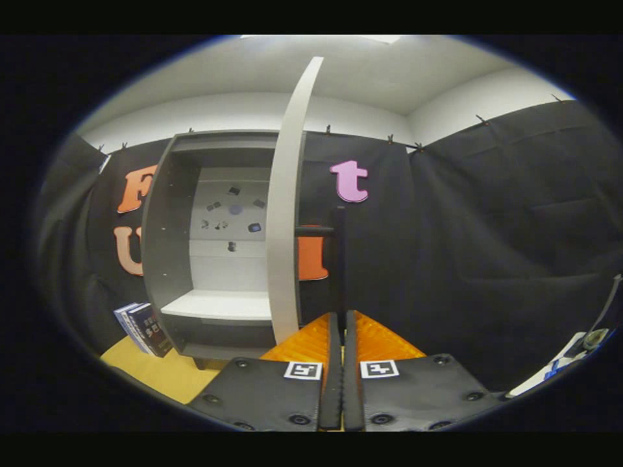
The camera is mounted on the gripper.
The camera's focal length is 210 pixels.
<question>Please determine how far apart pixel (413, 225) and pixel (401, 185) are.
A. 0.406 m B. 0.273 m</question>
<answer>B. 0.273 m</answer>
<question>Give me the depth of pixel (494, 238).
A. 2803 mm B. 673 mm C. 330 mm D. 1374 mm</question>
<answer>B. 673 mm</answer>
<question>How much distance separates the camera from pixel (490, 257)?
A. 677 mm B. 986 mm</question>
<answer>A. 677 mm</answer>
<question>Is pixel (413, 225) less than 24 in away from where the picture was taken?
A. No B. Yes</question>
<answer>A. No</answer>
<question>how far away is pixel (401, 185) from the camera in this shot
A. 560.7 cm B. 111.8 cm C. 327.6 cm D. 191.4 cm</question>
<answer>B. 111.8 cm</answer>
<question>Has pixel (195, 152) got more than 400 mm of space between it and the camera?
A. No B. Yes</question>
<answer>B. Yes</answer>
